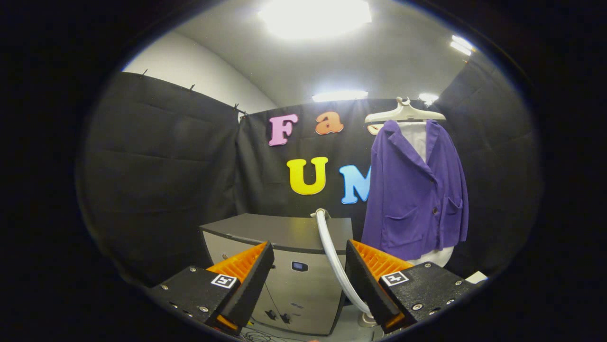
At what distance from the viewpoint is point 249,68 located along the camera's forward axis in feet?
5.232

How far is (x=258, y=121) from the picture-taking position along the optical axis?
1220 millimetres

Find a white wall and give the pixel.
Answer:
(199, 76)

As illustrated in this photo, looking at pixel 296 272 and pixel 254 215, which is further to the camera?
pixel 254 215

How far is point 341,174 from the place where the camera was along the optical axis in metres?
1.071

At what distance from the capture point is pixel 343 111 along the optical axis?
1153 mm

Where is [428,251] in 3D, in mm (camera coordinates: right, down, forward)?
(422, 296, 355)

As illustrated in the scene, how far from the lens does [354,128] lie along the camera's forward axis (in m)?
1.106

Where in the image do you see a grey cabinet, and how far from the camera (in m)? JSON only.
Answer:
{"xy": [294, 270], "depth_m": 0.332}

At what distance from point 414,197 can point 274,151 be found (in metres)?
1.021

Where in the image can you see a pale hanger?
(404, 113)

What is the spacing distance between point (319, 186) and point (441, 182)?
0.806 metres

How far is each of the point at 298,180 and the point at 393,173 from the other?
0.752 meters

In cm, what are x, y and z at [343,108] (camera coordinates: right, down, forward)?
(29.1, -66.0, 115.8)

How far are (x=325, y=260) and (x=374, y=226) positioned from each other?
25.1 centimetres

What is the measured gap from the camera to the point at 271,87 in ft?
7.351

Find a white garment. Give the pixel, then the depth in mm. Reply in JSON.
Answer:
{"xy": [416, 137], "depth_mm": 465}

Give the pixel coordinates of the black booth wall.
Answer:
(161, 156)

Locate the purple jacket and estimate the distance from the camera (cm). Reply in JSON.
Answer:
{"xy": [417, 190], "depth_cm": 43.5}

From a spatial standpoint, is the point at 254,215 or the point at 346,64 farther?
the point at 346,64

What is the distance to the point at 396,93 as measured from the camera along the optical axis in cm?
228.9

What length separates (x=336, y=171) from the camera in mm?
1084
